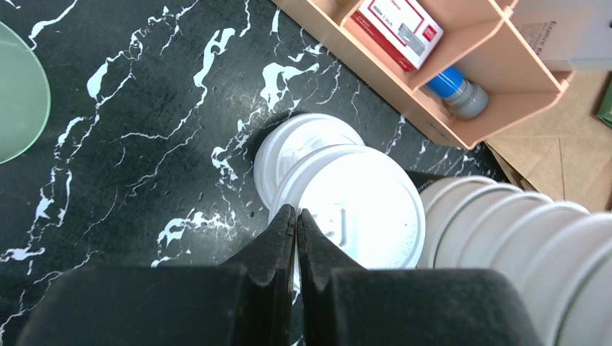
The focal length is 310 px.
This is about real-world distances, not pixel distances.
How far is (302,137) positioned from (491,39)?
0.158m

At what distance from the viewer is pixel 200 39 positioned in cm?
23.5

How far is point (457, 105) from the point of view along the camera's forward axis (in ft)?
0.943

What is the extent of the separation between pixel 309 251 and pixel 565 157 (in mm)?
350

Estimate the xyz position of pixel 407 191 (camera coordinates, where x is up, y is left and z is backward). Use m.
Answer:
(-0.008, -0.059, -0.171)

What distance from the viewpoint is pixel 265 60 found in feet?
0.828

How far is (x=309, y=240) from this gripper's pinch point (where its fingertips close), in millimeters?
50

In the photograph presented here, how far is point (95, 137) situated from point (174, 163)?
5.8 cm

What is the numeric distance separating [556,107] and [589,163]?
0.067 m

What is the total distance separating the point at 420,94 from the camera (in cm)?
29.1

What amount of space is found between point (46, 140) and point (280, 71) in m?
0.179

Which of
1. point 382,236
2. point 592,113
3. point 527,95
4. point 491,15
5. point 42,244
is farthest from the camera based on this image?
point 592,113

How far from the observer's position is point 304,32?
25.7cm

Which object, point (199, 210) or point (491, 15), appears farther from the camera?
point (199, 210)

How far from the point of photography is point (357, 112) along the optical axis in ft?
0.937

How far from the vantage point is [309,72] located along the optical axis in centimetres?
26.5

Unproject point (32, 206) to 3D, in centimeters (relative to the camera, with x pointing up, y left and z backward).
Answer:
(-2.2, 19.5, -22.4)

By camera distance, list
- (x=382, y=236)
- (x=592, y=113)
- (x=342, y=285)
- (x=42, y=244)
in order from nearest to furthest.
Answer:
1. (x=342, y=285)
2. (x=382, y=236)
3. (x=42, y=244)
4. (x=592, y=113)

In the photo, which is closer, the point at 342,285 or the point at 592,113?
the point at 342,285

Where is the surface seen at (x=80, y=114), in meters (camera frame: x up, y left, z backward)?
(0.044, 0.158, -0.222)

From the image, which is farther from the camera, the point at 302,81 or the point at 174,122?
the point at 302,81

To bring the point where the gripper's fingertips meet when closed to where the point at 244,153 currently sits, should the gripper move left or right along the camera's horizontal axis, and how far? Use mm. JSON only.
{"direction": "left", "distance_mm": 45}

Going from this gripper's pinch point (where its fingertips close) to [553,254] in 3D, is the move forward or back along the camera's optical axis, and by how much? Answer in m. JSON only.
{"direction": "back", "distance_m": 0.022}

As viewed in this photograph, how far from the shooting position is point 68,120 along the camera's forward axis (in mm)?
220

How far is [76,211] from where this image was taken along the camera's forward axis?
23.3 centimetres

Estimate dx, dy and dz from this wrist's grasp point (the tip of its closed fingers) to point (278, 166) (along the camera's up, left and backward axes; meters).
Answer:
(0.024, 0.012, -0.066)

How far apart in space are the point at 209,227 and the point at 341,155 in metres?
0.155
